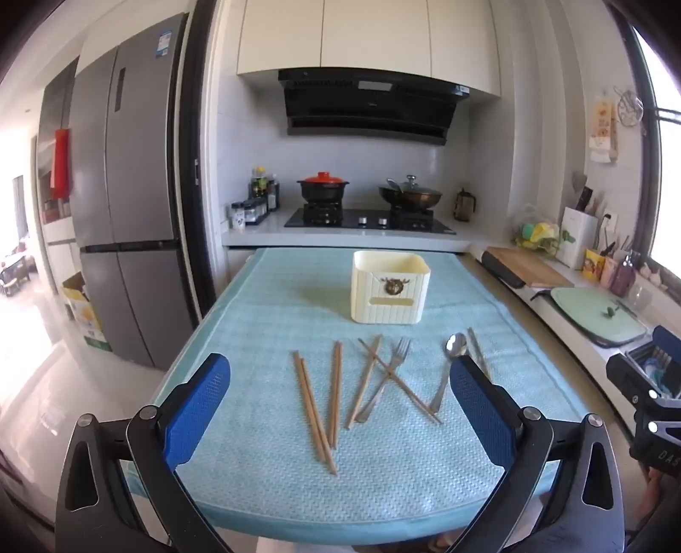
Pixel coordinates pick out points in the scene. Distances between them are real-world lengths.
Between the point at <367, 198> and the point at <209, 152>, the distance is 0.934 metres.
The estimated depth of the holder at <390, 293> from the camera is 0.529 metres.
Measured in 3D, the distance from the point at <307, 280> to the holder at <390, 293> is 0.291 metres.
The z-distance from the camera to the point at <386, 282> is 0.519 metres.
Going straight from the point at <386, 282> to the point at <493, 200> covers 0.993 metres.
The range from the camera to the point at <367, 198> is 1.482 metres.
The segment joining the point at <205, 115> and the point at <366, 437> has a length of 1.026 metres.
